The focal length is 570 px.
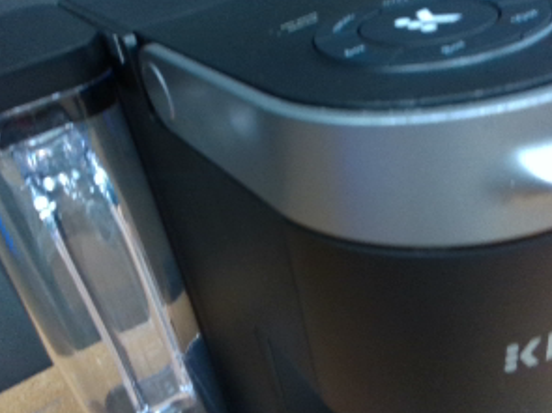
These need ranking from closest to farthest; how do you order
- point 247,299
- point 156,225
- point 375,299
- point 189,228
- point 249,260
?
point 375,299
point 249,260
point 247,299
point 189,228
point 156,225

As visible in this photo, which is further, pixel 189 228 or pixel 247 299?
pixel 189 228

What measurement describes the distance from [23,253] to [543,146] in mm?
212

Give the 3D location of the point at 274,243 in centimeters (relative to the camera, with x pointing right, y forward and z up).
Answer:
(-0.1, 17.5, -1.1)

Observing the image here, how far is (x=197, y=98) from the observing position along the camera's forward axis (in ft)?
0.58

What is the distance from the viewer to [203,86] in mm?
170

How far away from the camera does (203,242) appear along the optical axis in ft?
0.81

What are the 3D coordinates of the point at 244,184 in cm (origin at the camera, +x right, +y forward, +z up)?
(-1.0, 17.5, 0.7)

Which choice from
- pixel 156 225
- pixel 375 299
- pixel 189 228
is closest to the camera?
pixel 375 299

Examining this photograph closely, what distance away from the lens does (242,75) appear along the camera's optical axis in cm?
15.9

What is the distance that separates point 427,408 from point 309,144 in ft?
0.29

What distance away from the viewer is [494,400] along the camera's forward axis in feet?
0.53

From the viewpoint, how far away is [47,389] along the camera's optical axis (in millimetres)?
499

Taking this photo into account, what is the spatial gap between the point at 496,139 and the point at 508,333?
58 millimetres

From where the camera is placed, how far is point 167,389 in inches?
10.39

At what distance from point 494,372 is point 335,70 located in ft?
0.30

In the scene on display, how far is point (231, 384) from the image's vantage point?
0.34 meters

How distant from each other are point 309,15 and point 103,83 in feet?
0.31

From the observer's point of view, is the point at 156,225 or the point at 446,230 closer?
the point at 446,230

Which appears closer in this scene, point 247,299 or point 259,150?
point 259,150

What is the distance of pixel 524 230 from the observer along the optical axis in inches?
5.10

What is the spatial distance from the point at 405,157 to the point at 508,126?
2.1 cm

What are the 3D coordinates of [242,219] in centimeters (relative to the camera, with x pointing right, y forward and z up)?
(-1.1, 19.1, -0.4)
